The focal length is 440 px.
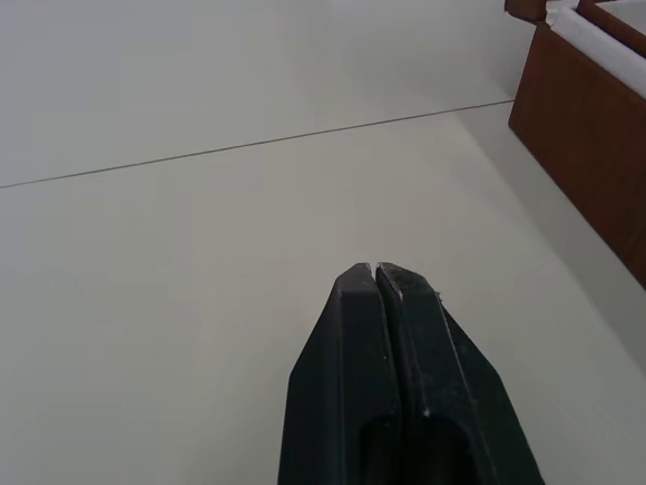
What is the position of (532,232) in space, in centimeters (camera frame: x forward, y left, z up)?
(17.6, -8.5, 0.4)

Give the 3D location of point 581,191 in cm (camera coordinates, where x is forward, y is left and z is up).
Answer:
(17.9, -10.8, 2.1)

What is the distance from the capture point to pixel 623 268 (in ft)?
0.53

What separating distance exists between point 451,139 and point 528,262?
0.08 meters

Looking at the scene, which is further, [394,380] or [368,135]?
[368,135]

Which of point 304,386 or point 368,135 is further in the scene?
point 368,135

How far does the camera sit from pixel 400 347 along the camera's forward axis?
0.217 feet

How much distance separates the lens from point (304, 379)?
6.5 cm

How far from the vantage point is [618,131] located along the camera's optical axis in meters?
0.15

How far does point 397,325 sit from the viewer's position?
70 millimetres

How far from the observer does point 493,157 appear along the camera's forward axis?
0.21 meters

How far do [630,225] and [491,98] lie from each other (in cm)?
11.4

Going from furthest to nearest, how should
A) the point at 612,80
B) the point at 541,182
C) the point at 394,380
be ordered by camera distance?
1. the point at 541,182
2. the point at 612,80
3. the point at 394,380

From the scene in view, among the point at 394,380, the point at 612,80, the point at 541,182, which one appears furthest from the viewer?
the point at 541,182

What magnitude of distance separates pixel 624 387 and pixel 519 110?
13.6 cm

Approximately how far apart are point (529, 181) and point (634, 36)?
2.62 inches

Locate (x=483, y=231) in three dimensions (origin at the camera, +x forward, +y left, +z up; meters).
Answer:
(0.177, -0.065, 0.005)

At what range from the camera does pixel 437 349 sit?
0.07 metres

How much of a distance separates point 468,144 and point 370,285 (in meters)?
0.16

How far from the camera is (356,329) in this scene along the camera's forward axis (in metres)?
0.07

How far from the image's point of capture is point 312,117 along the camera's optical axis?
23.5cm

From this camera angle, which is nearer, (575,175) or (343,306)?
(343,306)
